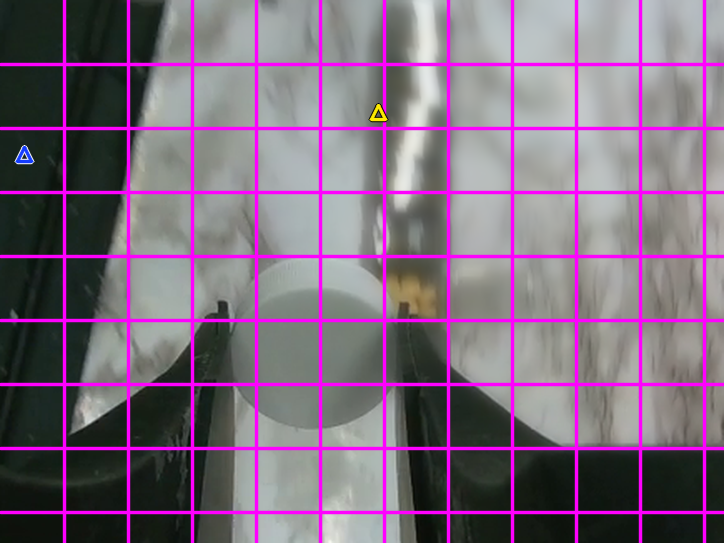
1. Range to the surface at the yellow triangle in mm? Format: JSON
{"value_mm": 358}
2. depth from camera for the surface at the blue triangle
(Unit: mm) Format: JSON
{"value_mm": 327}
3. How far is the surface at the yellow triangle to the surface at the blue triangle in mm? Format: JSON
{"value_mm": 187}
